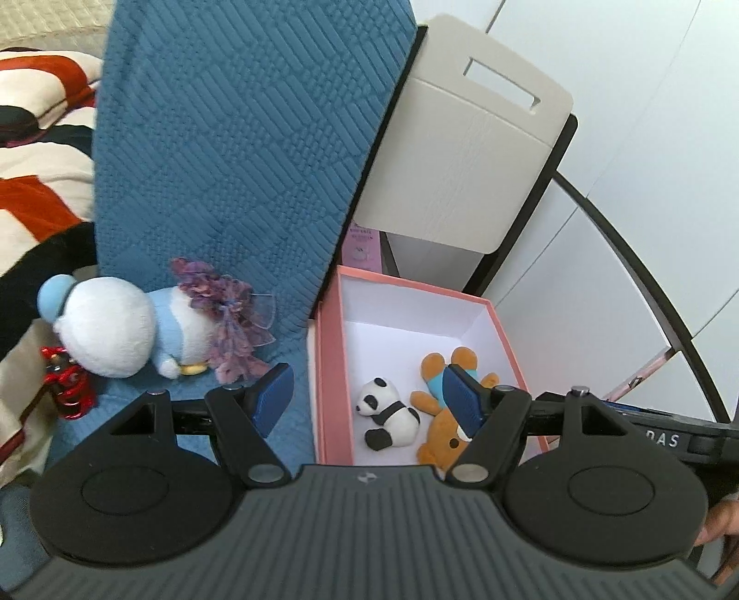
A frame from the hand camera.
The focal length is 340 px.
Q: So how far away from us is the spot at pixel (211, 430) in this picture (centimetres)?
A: 8.8 centimetres
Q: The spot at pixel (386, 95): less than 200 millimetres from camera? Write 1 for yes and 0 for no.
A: 0
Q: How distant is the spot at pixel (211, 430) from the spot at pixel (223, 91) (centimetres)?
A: 34.8 centimetres
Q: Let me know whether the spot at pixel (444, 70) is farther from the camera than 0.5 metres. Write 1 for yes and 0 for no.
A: 0
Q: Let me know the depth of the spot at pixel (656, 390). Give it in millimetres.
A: 374 millimetres
